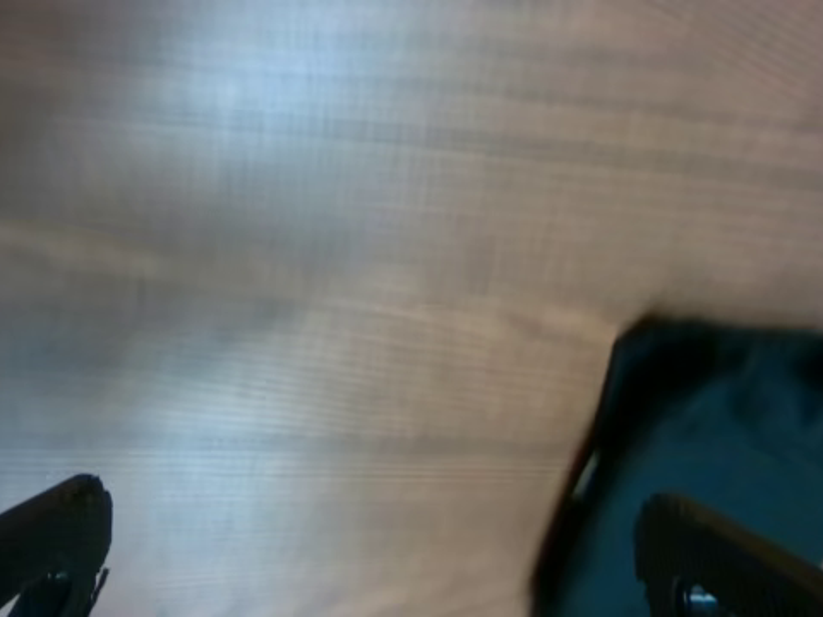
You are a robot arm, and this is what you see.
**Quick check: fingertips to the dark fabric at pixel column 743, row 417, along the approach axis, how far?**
6.8 inches

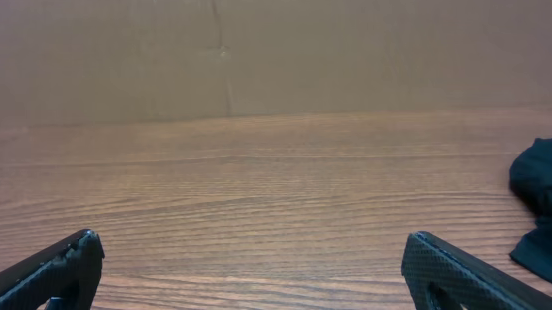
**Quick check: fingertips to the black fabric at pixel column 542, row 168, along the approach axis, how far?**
9.1 inches

